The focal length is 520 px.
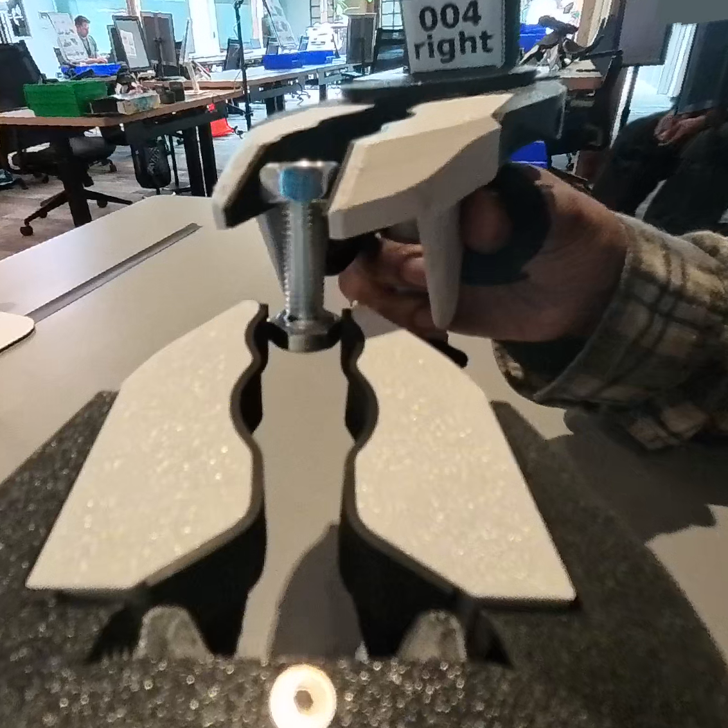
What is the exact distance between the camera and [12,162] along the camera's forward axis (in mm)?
2742

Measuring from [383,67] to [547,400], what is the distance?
14.053 ft

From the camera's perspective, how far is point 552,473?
0.277 feet

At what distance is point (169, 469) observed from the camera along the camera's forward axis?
0.077 metres

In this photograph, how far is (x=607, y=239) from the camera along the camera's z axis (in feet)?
0.722

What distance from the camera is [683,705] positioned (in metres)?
0.059

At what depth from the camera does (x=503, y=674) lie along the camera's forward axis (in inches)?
2.18

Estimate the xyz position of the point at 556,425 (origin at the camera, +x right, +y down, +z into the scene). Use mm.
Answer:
(120, 36, 348)

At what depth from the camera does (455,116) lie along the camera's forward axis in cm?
13.3

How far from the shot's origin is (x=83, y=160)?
8.974 ft

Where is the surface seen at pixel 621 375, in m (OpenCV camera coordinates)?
(0.117, 0.003, 0.255)

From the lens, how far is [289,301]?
0.123 metres

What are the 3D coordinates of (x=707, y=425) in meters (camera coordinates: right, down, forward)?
(0.181, 0.031, 0.302)
